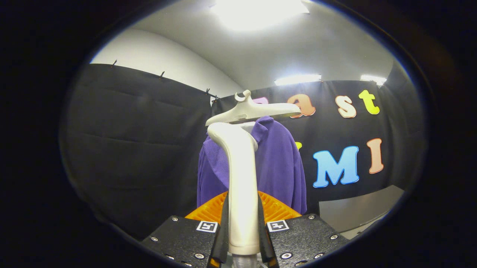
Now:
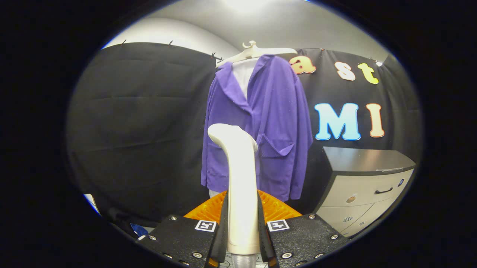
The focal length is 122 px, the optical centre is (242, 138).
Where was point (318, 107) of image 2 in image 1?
[316, 155]
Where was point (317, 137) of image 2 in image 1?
[315, 185]
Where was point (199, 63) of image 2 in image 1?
[192, 103]
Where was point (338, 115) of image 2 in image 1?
[337, 161]
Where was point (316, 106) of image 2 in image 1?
[314, 155]
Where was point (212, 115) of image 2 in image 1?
[204, 188]
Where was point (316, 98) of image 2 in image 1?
[315, 146]
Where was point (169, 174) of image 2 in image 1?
[164, 218]
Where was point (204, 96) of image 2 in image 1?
[198, 141]
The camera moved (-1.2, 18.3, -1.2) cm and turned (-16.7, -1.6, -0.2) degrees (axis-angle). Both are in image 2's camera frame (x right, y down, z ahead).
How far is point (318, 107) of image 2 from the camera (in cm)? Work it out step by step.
In image 1: (316, 155)
Lens distortion: too large to triangulate
Depth ≈ 76.4 cm
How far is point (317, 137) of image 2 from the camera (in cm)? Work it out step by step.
In image 1: (315, 185)
Lens distortion: too large to triangulate
Depth ≈ 76.6 cm
